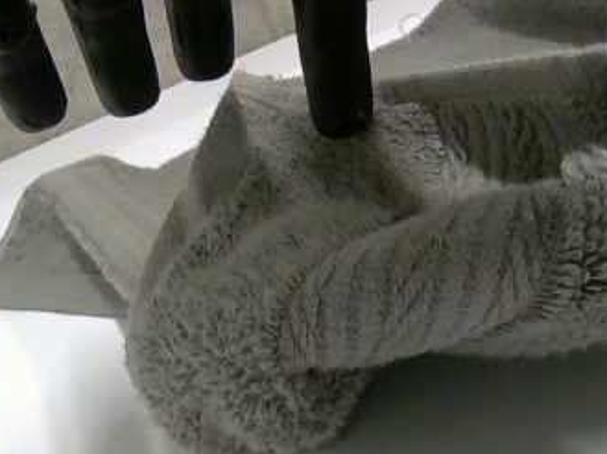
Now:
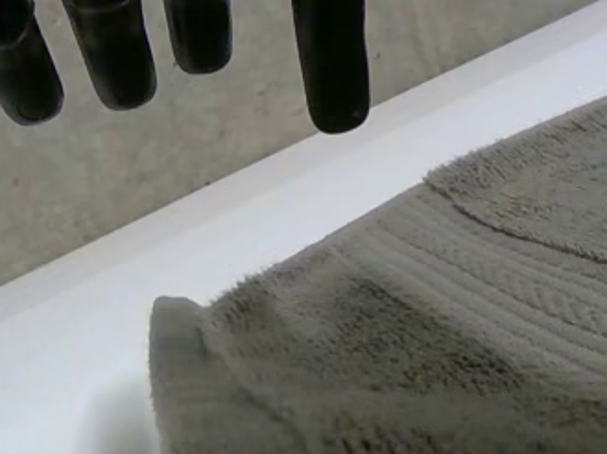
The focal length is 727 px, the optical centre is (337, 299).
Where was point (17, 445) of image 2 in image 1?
out of view
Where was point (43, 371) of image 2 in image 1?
out of view
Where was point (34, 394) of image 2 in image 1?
out of view
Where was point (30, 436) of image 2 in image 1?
out of view
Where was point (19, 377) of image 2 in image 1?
out of view
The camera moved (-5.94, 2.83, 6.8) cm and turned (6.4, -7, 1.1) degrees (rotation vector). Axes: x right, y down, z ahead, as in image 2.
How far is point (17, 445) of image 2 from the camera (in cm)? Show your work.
In image 1: out of view, so can't triangulate
Estimated depth ≈ 24.8 cm
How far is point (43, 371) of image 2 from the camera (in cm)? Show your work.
In image 1: out of view, so can't triangulate
Estimated depth ≈ 30.9 cm
